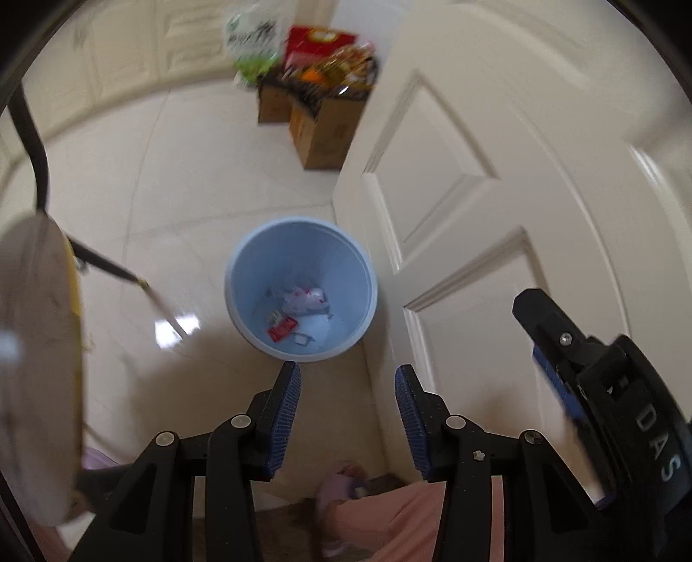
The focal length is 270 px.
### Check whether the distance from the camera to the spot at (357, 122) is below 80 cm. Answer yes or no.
Yes

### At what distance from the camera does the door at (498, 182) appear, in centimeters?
21.6 cm

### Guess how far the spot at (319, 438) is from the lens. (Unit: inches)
22.2 in

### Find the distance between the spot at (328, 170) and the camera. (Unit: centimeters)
78.8 cm

